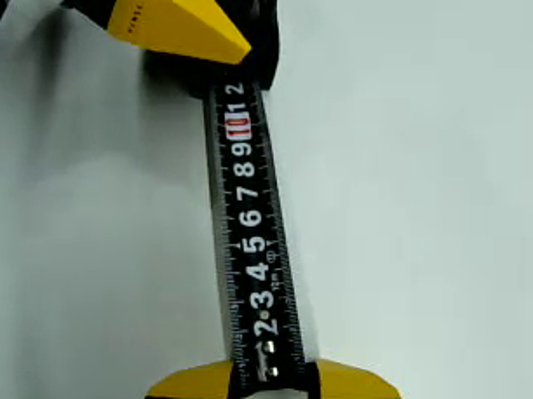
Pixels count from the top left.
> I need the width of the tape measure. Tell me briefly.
Somewhere near 2 centimeters.
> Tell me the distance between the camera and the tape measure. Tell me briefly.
Around 12 centimeters.
